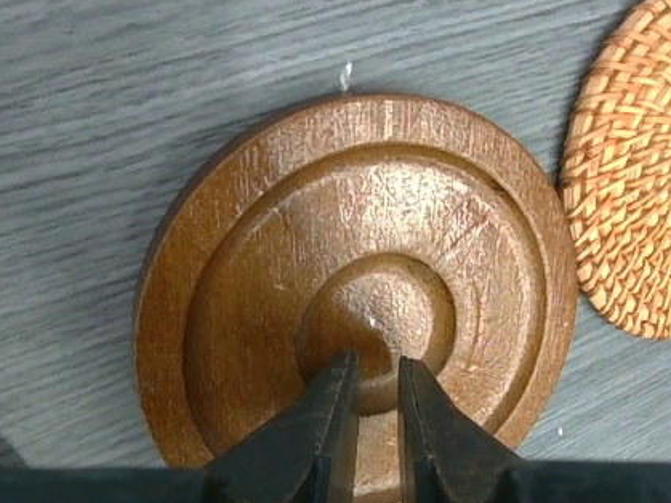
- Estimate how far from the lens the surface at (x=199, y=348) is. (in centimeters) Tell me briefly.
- Seen from the camera, the surface at (x=199, y=348) lies at a depth of 12.9 centimeters.
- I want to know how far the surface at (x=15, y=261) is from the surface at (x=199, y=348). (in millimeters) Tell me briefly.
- Straight-line distance, the surface at (x=15, y=261) to the surface at (x=199, y=348): 38 millimeters.
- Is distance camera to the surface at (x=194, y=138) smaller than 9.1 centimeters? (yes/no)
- No.
